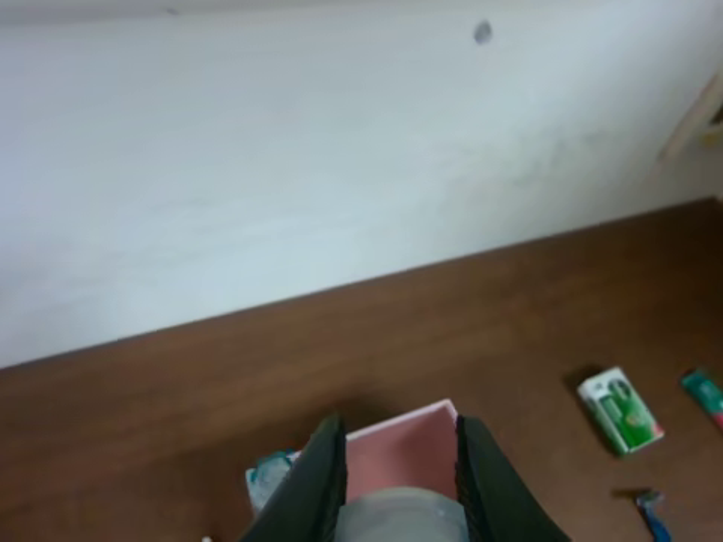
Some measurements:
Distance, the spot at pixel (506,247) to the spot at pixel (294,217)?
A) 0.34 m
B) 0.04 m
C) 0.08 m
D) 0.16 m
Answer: A
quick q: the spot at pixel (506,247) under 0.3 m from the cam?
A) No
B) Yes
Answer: A
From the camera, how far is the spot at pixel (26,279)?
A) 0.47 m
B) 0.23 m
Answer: A
